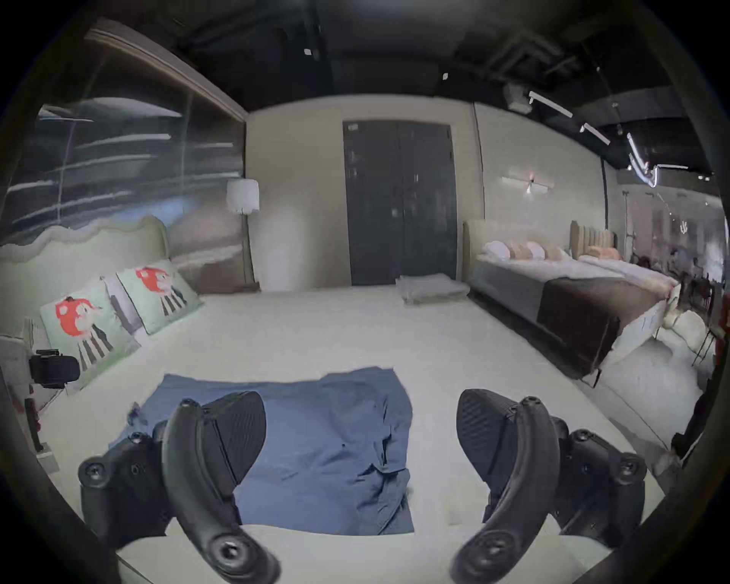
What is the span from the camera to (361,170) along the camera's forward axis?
2.432 meters

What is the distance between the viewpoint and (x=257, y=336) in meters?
0.672

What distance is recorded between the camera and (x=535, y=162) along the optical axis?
2279 mm

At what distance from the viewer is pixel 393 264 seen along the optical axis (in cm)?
278.2

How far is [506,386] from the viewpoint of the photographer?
0.381 metres

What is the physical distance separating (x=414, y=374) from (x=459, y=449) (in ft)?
0.710

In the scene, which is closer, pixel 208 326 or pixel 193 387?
pixel 193 387

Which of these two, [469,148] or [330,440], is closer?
[330,440]

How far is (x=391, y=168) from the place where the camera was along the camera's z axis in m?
2.429

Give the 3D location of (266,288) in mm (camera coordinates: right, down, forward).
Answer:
(-1368, -61, 2806)

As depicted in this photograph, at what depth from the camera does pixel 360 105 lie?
2153mm

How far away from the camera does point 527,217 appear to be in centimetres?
253.8

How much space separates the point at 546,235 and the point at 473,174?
1.448 m

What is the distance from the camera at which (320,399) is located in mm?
381

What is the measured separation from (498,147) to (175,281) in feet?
12.681

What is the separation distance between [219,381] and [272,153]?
9.691 ft

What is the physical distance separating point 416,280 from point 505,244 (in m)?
1.868

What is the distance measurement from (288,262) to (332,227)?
74.3 cm

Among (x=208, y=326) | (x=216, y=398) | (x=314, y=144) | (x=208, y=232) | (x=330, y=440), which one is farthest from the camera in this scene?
(x=314, y=144)

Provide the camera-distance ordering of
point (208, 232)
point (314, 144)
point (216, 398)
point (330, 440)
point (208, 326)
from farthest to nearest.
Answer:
point (314, 144) > point (208, 232) > point (208, 326) > point (216, 398) > point (330, 440)

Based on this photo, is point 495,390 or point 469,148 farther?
point 469,148

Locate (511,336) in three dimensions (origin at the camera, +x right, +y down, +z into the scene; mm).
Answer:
(466, 137, 575)

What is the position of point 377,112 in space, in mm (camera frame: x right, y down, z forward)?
(167, -2373, 2189)
